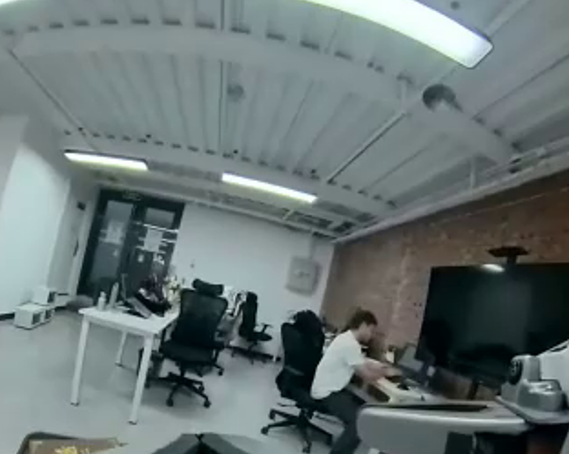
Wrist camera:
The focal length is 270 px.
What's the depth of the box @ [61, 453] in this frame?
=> 30.6 cm.
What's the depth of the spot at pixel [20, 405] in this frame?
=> 97.2 cm.
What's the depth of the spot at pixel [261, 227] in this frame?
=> 522.2 cm.
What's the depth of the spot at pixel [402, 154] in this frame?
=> 294.1 cm.
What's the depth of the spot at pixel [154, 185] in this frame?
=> 465.8 cm.
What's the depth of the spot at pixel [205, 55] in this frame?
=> 177.1 cm.
